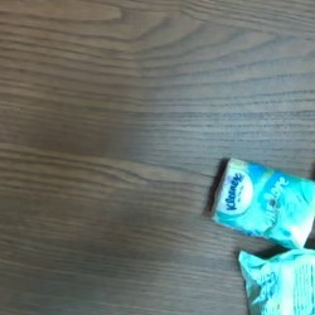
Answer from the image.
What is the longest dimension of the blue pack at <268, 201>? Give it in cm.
Roughly 7.9 centimeters at its longest.
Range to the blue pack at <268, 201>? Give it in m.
That's 0.313 meters.
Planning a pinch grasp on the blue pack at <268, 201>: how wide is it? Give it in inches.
I'd put it at 2.1 inches.
